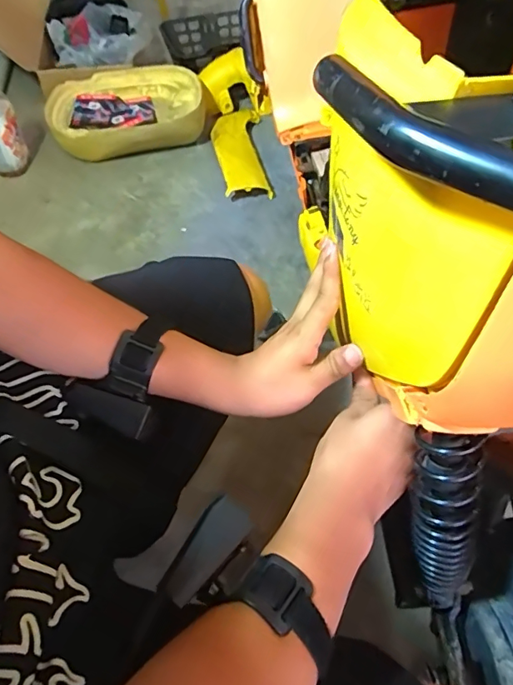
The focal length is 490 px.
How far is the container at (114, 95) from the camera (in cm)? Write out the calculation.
Opposite edges: (45, 122), (204, 94)
Physical span ≈ 40.4 cm
Span in the image = √((204 − 45)² + (122 − 94)²) = 161 px
Depth = focal length × physical span / span in the image = 490 × 40.4 / 161 = 123.0 cm
